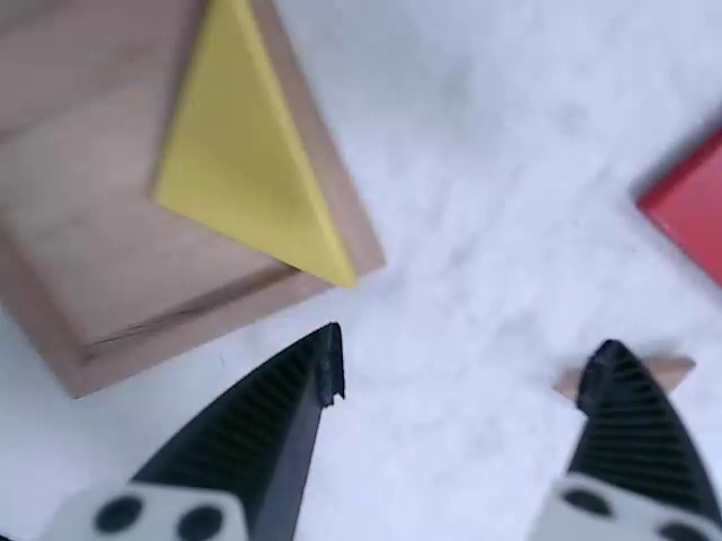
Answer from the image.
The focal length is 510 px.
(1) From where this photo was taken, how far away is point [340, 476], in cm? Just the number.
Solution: 21.9
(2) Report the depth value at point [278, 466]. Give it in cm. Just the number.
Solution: 8.7
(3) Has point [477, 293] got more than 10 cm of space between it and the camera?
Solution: Yes.
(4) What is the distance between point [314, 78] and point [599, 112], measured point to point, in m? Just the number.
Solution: 0.094
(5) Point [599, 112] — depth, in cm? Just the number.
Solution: 16.9
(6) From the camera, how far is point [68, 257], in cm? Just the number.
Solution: 18.3
